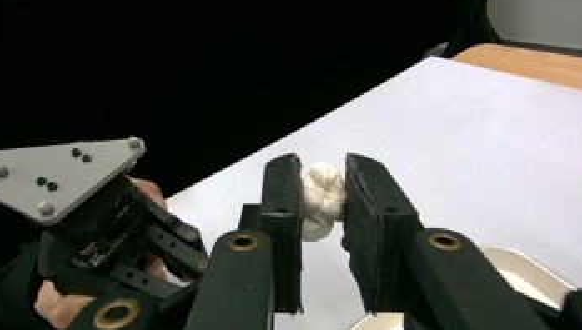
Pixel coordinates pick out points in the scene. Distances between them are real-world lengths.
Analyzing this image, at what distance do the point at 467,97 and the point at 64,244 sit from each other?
1.501 ft

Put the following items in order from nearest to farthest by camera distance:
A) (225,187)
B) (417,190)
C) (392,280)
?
(392,280) < (417,190) < (225,187)

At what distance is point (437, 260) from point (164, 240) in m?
0.197

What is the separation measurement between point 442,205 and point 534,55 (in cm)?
34.0

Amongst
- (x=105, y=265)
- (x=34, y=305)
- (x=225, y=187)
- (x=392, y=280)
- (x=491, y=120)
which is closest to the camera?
(x=392, y=280)

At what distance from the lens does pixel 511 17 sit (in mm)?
1254

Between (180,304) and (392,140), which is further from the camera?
(392,140)

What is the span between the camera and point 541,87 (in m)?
0.422

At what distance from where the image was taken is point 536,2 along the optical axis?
1.177 m

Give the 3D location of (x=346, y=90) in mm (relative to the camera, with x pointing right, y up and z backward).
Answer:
(159, 214, -1045)

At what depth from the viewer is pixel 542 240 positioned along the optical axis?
27.3 centimetres

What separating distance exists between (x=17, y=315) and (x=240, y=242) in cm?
30.6

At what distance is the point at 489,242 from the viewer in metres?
0.288

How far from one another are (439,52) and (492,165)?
91.0 cm

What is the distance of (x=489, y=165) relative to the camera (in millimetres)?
354

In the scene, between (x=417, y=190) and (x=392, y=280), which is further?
(x=417, y=190)

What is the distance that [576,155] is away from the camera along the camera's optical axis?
325mm

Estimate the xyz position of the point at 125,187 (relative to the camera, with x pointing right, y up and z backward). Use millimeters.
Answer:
(-95, -13, -207)

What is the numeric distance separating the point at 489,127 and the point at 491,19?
3.732ft

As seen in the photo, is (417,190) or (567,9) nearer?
(417,190)

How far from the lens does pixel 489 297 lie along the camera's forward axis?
52mm

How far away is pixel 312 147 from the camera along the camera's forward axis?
0.501 meters

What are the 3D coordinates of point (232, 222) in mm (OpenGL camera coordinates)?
(-69, -68, -432)
